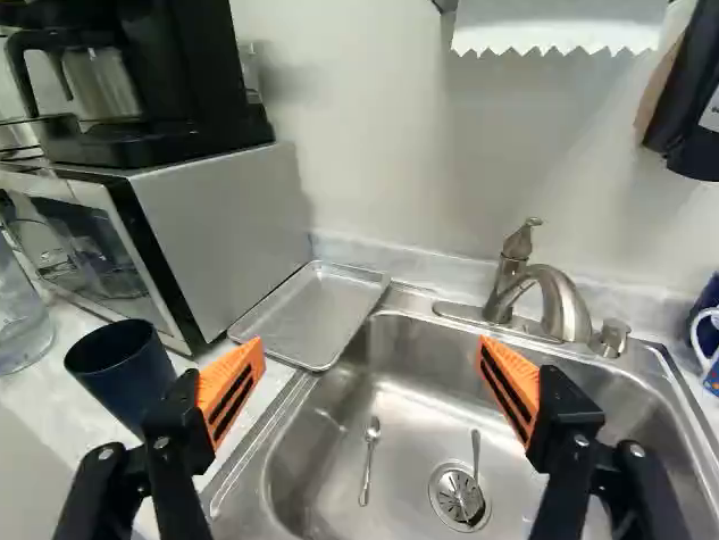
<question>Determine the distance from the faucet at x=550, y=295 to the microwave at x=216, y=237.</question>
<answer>I get 505 millimeters.</answer>
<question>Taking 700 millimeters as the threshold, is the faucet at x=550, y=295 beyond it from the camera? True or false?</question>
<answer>False</answer>
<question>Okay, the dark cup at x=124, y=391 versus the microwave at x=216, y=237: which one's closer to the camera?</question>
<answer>Looks like the dark cup.</answer>
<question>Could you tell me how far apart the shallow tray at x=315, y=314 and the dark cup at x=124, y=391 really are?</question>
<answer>Roughly 342 millimeters in a straight line.</answer>
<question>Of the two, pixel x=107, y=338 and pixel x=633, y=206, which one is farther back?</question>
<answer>Pixel x=633, y=206, I'd say.</answer>
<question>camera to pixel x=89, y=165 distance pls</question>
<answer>Close to 397 millimeters.</answer>
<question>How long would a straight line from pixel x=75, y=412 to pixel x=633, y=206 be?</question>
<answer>I'd say 999 millimeters.</answer>
